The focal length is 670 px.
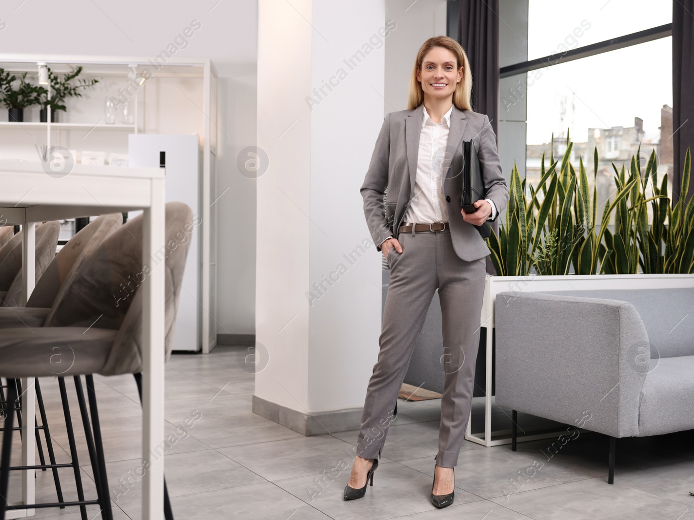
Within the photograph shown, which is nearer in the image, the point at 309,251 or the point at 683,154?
the point at 309,251

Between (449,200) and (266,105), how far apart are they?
1346 mm

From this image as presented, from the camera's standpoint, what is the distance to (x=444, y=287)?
2.08 meters

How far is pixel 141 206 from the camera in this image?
3.64 ft

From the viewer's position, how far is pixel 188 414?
3086 millimetres

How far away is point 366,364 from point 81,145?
11.7 ft

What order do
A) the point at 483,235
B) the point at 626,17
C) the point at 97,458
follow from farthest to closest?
the point at 626,17, the point at 483,235, the point at 97,458

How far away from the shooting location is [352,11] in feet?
9.43

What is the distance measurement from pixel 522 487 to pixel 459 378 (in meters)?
0.43

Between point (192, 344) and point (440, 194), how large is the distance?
3.38 m

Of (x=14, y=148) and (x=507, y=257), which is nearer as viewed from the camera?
(x=507, y=257)

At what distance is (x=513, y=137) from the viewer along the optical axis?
534 cm

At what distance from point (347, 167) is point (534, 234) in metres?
0.87

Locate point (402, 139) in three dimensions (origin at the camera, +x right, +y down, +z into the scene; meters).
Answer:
(0.18, -0.39, 2.13)

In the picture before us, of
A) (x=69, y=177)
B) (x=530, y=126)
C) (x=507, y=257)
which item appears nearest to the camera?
(x=69, y=177)

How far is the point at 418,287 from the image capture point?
2.07m

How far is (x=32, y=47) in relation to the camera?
5311mm

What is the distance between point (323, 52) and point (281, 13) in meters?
0.34

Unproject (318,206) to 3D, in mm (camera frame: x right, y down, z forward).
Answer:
(-118, -223, 2788)

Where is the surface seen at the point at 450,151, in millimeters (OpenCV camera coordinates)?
(320, -336, 2069)

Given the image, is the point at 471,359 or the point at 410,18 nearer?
the point at 471,359

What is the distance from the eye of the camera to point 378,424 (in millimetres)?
2078

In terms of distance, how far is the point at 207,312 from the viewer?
497cm
